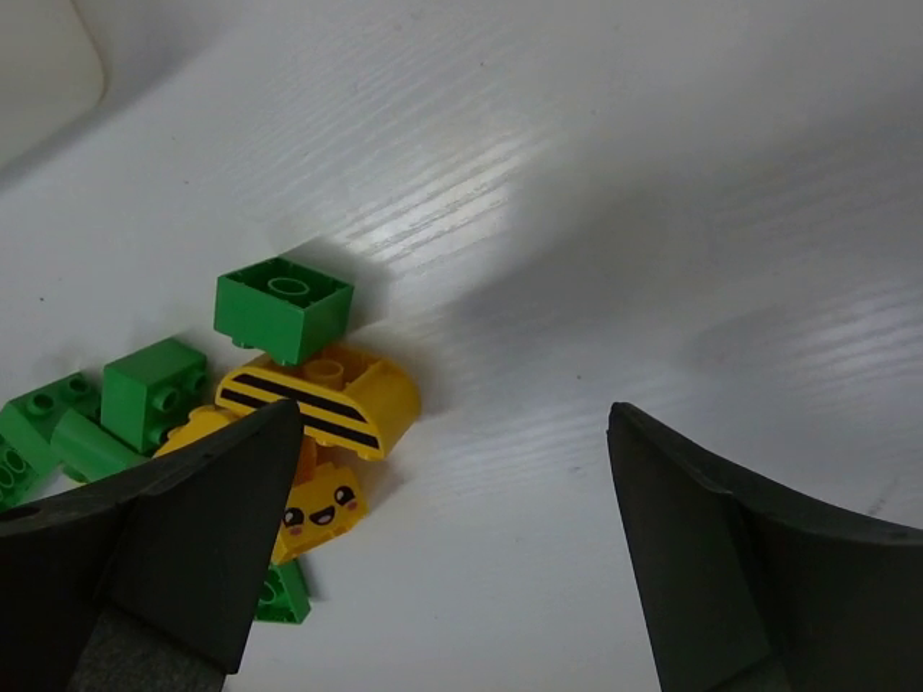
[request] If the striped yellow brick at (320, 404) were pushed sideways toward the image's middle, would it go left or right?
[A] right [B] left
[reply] [A]
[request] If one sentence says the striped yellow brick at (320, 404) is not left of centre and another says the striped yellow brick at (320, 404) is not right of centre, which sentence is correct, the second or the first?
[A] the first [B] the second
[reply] [B]
